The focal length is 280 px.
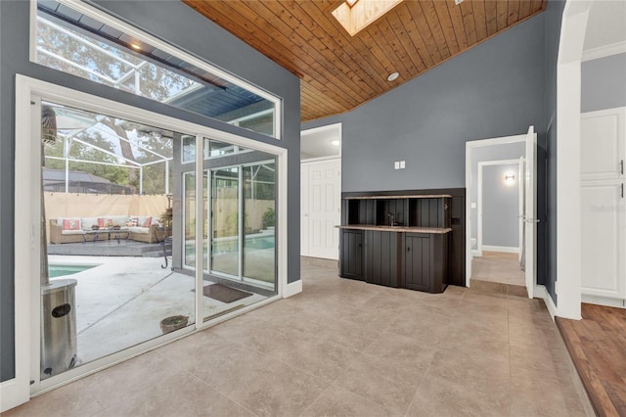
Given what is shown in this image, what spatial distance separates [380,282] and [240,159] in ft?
8.83

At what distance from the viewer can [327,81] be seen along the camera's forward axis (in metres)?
4.12

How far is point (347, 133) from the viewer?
5.24 m

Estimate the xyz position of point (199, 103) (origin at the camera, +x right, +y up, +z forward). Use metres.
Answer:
(-1.11, 1.02, 2.69)

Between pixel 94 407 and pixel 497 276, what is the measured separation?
482 centimetres

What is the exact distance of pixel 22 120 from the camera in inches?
65.2

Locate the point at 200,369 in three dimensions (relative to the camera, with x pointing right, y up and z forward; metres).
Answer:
(-0.82, -1.17, 2.02)

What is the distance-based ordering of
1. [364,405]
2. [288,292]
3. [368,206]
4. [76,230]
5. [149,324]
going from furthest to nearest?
[368,206]
[288,292]
[149,324]
[76,230]
[364,405]

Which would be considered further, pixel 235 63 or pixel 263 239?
pixel 263 239

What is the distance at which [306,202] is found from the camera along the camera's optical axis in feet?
20.0

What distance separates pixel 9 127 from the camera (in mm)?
1632

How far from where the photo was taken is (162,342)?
240 centimetres

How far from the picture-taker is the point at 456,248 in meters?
4.12

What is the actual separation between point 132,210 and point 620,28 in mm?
4937

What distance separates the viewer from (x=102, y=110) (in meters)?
2.02

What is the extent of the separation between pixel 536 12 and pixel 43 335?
238 inches

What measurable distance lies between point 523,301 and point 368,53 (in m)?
3.72

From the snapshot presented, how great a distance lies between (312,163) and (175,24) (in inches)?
148

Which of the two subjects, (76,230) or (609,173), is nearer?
(76,230)

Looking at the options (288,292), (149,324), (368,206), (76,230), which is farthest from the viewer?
(368,206)

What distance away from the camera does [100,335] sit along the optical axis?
2229mm

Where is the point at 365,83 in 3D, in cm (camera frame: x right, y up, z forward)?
(83, 198, 439)
